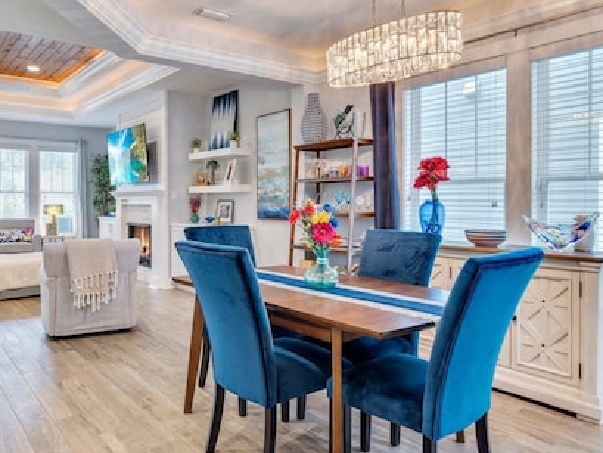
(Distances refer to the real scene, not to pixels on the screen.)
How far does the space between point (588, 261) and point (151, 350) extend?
3.12m

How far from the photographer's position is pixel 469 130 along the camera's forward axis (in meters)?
3.84

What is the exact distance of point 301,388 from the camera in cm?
211

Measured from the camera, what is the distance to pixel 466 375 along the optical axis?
5.98 feet

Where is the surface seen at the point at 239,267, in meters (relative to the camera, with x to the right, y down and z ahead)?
(-0.25, 0.16, 1.89)

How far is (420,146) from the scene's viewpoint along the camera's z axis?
4158 mm

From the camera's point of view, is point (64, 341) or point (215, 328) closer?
point (215, 328)

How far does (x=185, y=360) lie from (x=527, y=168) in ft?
9.39

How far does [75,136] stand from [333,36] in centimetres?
656

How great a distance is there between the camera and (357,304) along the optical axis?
7.26 ft

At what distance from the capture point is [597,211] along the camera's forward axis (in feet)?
10.5

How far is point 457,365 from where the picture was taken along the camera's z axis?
5.73 feet

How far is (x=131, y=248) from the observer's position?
4415mm

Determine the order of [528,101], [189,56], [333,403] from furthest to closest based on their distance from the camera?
1. [189,56]
2. [528,101]
3. [333,403]

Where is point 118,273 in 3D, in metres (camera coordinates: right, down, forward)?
(-1.67, 0.43, 4.34)

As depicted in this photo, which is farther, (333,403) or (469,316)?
(333,403)

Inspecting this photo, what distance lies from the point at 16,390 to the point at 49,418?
0.54 meters

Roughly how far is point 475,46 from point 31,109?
6781mm

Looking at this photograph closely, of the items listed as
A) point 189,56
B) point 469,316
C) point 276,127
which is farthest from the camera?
point 276,127

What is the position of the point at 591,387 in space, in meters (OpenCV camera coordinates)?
(1.60, 0.89, 2.83)

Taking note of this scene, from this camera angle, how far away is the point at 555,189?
340 cm

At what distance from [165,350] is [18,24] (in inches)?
116

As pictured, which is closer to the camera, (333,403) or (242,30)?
(333,403)
